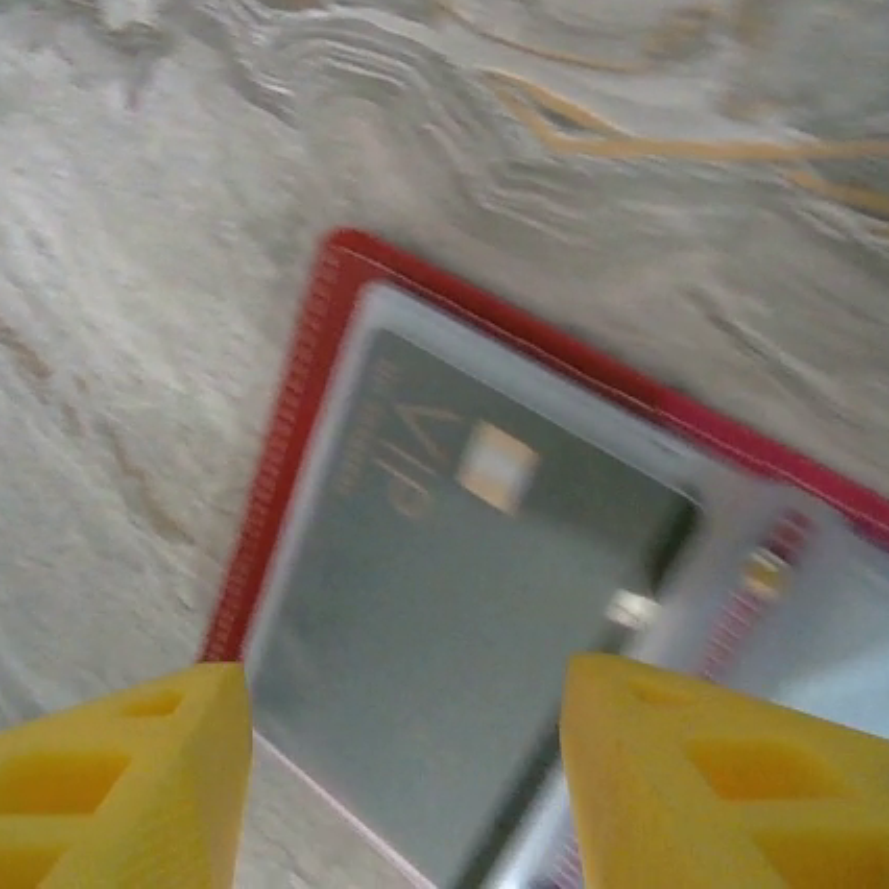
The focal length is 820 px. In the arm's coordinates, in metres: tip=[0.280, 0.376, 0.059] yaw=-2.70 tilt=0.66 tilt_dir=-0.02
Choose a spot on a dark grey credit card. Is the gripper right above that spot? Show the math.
Dark grey credit card: at (470, 543)
Going straight down, the gripper lands at: (524, 603)
Gap right in the picture ≈ -0.009 m
Gap up in the picture ≈ 0.007 m
Picture right, in the arm's axes = (cos(yaw), sin(yaw)) = (cos(-2.70), sin(-2.70)) = (-0.904, -0.427)
Picture up, in the arm's axes = (-sin(yaw), cos(yaw)) = (0.427, -0.904)
Move = gap right × picture right + gap up × picture up = -0.009 × (-0.904, -0.427) + 0.007 × (0.427, -0.904) = (0.011, -0.002) m
New position = tip + move = (0.280, 0.376) + (0.011, -0.002) = (0.291, 0.374) m
Distance to move = √(0.011² + (-0.002)²) = 0.011 m
Lined up (within 0.02 m)? 0.011 < 0.02, so yes
